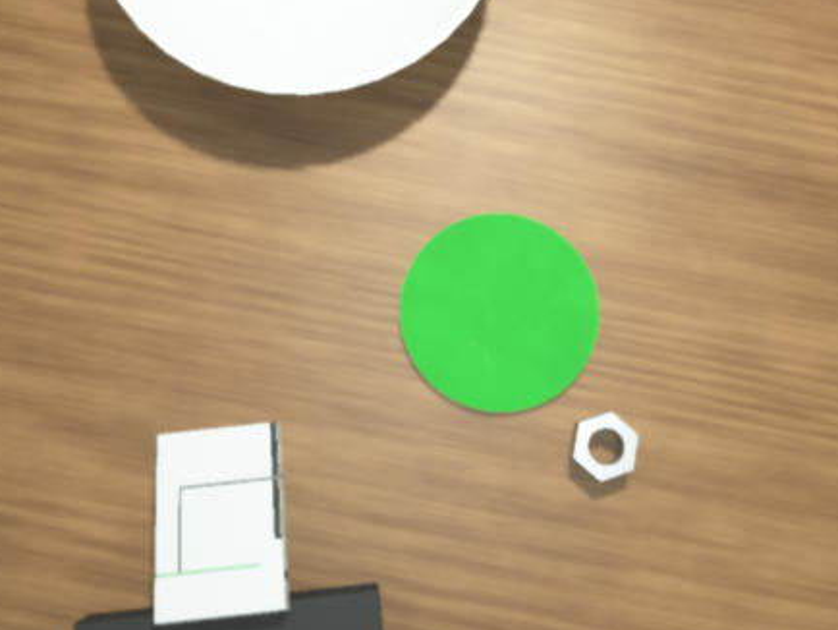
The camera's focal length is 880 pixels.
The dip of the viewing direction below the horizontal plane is 84 deg.
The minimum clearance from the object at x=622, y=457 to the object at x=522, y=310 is 1.5cm.
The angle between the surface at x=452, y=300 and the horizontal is 0 deg.
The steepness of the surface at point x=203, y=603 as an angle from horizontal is 15 deg.
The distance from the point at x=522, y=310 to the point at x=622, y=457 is 7.7cm.
